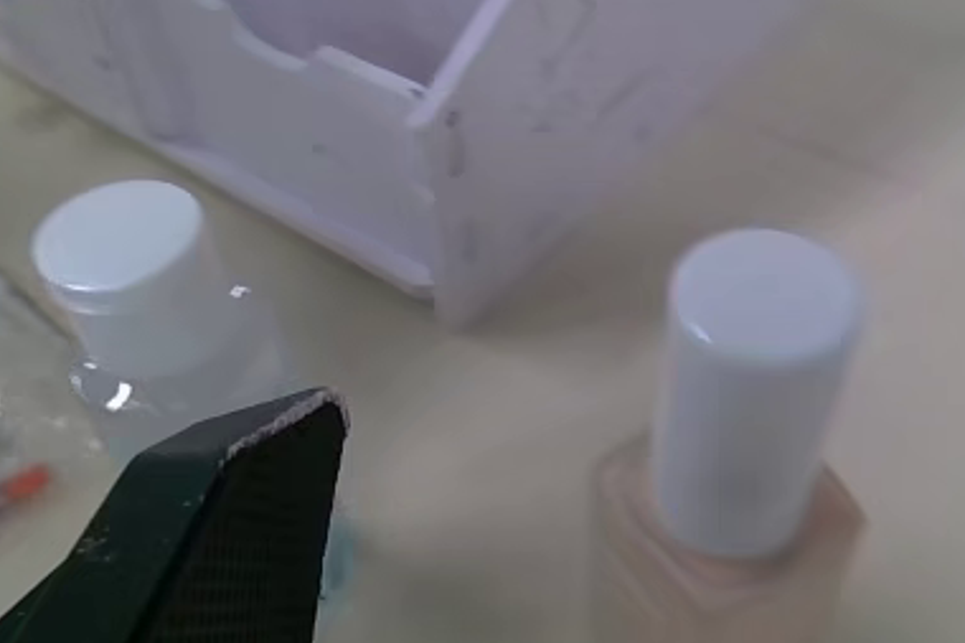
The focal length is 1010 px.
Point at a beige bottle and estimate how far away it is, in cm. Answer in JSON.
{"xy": [730, 532], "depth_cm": 14.4}
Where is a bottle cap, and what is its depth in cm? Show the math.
Position in the image: (768, 308)
Endpoints: (664, 384), (833, 404)
Size in pixels = sqrt((833 - 664)^2 + (404 - 384)^2) = 170 px
Actual size: about 2.2 cm
Distance = focal length * actual size / size in pixels = 1010 * 2.2 / 170 = 13.1 cm
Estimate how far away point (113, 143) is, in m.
0.313
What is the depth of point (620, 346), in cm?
26.0
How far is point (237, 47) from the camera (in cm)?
24.7
